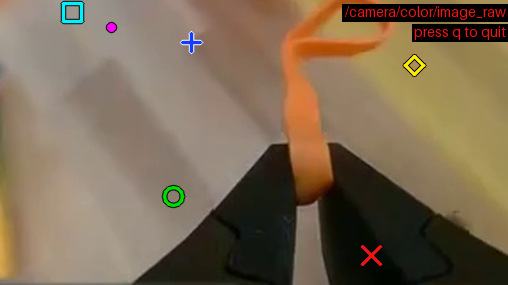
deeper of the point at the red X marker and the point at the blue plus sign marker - the point at the blue plus sign marker
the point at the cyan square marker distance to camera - 0.26 meters
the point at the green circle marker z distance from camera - 0.24 meters
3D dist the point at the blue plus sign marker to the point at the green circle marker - 0.07 meters
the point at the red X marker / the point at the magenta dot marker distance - 0.21 meters
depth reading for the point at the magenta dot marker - 0.25 meters
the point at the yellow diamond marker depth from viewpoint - 0.22 meters
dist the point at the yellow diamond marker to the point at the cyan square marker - 0.16 meters
